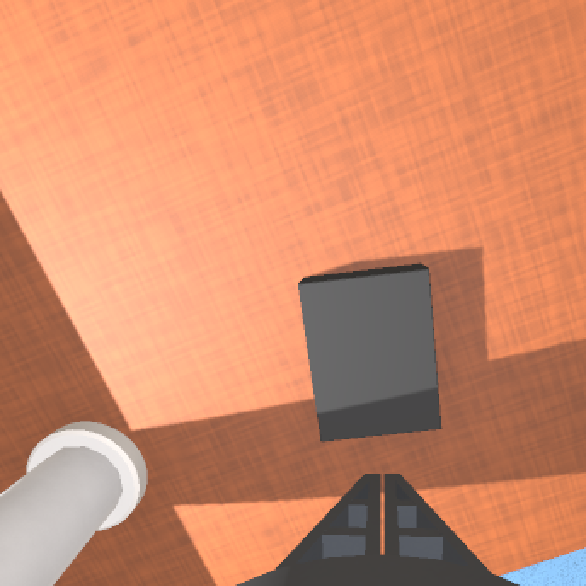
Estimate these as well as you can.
How far do the fingertips need to slide left or right to match up with the box at (372, 351) (cm)?
=> 0.7 to the left
How far do the fingertips need to slide left or right to match up with point (120, 530) (cm)?
=> 22.4 to the left
What's the camera's distance to the box at (372, 351) (cm)? Digits only.
=> 36.5
Suppose you drive the end effector forward by 60 cm. Would you still come up short of point (120, 530)?
=> no
I'm the arm. In my wrist camera, how far is point (120, 530) above or below where I'm pointing (cm)?
=> 18.0 down
